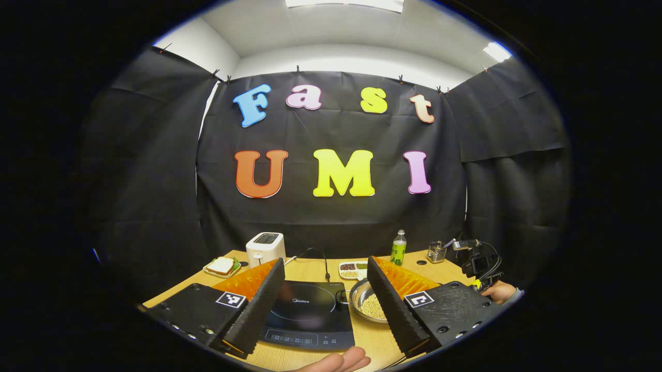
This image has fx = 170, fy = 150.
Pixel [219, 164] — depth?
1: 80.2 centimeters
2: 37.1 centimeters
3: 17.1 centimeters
1: 80.2 centimeters
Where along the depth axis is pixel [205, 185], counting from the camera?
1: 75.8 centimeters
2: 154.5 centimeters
1: 75.8 centimeters
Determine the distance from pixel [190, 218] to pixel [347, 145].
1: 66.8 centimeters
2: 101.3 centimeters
2: 101.3 centimeters
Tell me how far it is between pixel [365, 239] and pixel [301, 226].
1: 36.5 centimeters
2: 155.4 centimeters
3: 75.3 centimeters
1: 36.5 centimeters
